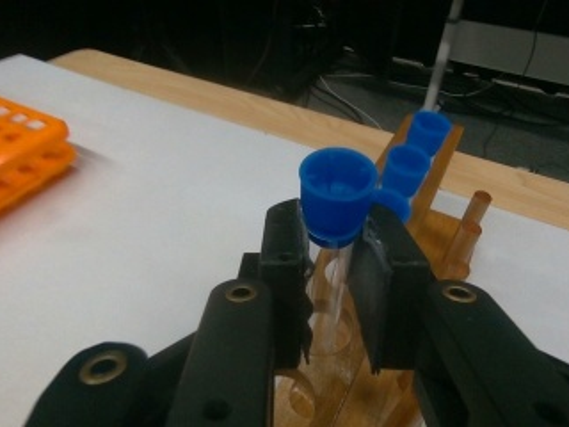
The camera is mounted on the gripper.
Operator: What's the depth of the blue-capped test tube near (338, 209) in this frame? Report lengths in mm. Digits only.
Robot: 71
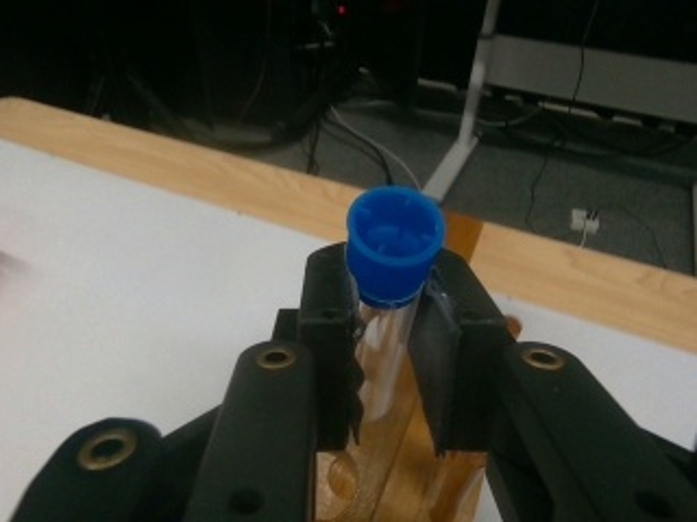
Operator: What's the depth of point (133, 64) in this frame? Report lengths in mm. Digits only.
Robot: 1426
